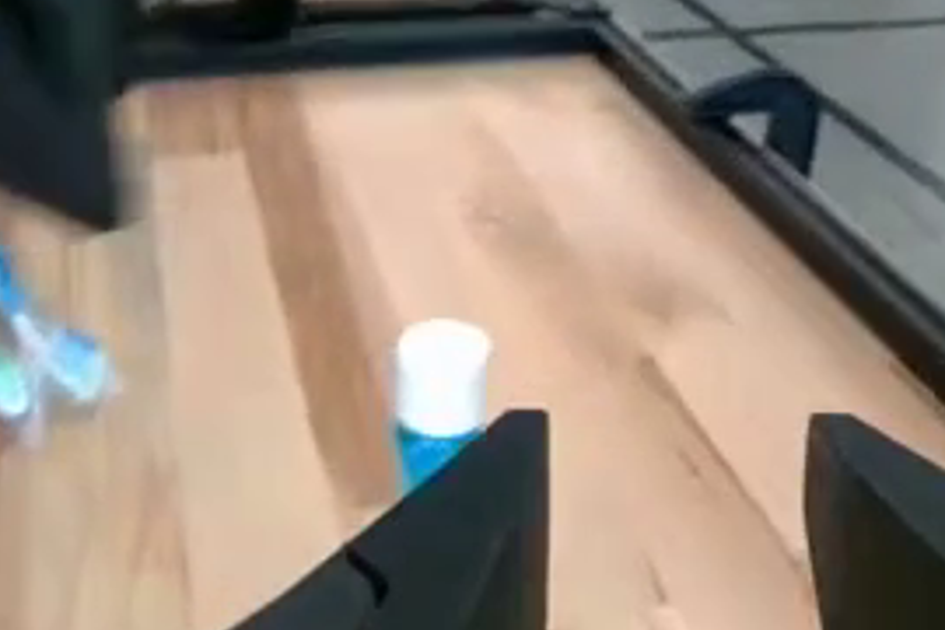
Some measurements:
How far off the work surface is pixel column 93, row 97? Its height is 0.157 m.
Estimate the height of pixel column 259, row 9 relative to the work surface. It's 0.146 m up.
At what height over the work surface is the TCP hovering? The tips are 0.178 m up.
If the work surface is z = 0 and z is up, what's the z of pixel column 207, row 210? It's 0.000 m up.
